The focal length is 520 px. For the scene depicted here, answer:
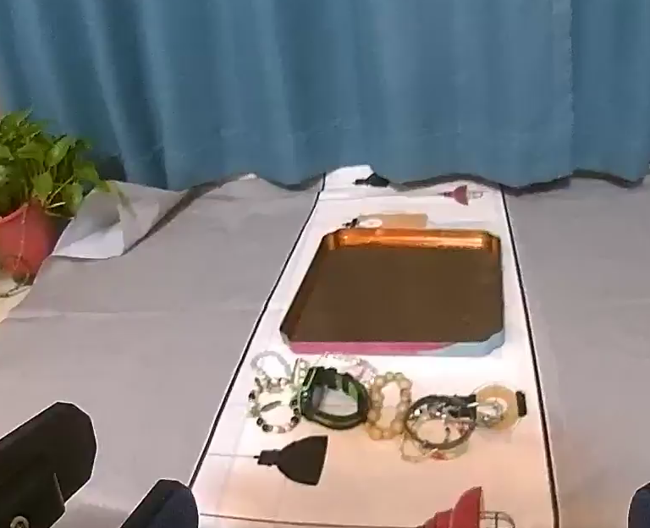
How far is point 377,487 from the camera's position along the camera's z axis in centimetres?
41.1

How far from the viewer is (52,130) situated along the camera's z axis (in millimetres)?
955

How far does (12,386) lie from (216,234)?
1.380 ft

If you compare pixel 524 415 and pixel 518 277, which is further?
pixel 518 277

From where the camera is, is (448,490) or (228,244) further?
(228,244)

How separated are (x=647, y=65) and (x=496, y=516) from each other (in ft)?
2.32

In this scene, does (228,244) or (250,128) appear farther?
(250,128)

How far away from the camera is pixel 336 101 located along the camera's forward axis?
0.91 m

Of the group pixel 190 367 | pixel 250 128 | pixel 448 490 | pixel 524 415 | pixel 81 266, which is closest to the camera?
pixel 448 490

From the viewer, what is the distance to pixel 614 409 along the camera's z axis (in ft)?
1.39

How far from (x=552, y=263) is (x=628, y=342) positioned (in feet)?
0.59

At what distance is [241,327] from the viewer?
64.2cm

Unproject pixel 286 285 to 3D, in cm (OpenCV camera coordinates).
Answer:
(-5.2, 2.9, 70.6)

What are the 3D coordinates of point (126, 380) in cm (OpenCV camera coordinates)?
(-24.6, 13.3, 59.5)

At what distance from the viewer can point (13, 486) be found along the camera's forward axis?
0.07 metres

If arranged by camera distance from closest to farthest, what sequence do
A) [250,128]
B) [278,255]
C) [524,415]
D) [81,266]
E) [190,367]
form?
[524,415]
[190,367]
[278,255]
[81,266]
[250,128]

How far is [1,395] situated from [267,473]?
44.2 centimetres

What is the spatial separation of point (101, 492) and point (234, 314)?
290mm

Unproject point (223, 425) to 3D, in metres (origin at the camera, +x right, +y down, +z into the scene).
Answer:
(-0.107, 0.160, 0.506)

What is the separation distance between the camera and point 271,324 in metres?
0.64

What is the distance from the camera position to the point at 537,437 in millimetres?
420

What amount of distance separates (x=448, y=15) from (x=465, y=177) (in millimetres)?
307

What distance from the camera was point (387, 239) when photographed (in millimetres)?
766
